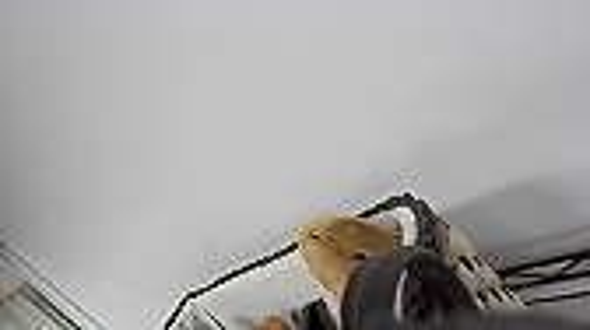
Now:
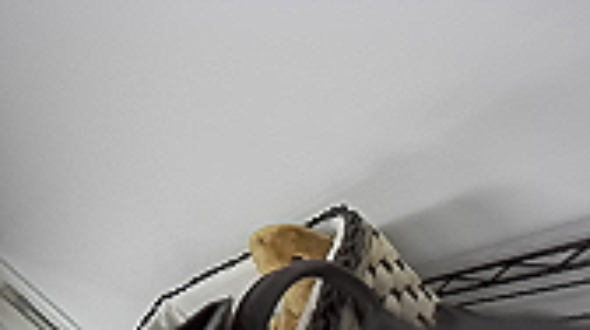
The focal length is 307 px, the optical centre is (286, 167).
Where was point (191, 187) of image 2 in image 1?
[215, 182]
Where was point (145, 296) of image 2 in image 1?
[169, 296]
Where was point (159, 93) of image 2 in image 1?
[183, 83]
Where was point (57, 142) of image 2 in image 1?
[75, 140]
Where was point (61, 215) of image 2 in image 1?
[80, 215]
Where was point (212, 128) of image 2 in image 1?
[240, 118]
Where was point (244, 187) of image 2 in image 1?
[273, 181]
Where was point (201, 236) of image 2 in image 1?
[226, 233]
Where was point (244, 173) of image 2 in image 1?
[273, 166]
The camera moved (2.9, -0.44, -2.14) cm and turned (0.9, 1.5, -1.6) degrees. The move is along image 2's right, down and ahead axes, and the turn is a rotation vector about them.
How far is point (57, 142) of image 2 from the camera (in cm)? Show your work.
In image 1: (75, 140)
Lens distortion: small
Without the rotation = (75, 140) rotated by (-0.9, -1.5, 1.6) degrees = (64, 138)
Shift in x = 64 - 57 = 7 px, too small to triangulate
Estimated depth ≈ 56.1 cm
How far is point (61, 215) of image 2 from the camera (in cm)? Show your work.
In image 1: (80, 215)
Lens distortion: small
Without the rotation = (80, 215) rotated by (-0.9, -1.5, 1.6) degrees = (66, 215)
Shift in x = 66 - 61 = 5 px, too small to triangulate
Estimated depth ≈ 75.3 cm
